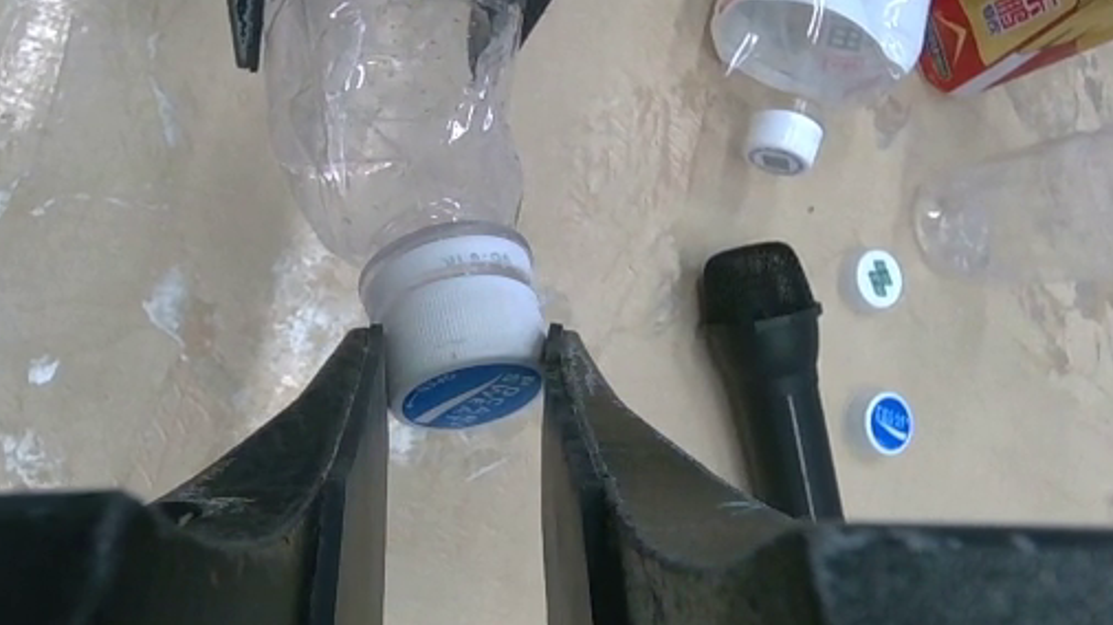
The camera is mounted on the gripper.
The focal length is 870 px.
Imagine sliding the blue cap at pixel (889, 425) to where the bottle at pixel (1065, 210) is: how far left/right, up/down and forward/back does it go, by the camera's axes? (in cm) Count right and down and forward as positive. (5.8, -10.0, -3.9)
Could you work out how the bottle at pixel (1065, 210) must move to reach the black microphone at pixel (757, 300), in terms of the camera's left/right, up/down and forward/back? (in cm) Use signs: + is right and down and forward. (-13.7, 3.8, -0.9)
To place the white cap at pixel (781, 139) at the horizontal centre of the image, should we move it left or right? left
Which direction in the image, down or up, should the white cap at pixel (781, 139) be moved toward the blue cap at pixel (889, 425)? down
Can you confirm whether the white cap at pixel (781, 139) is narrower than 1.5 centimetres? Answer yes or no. no
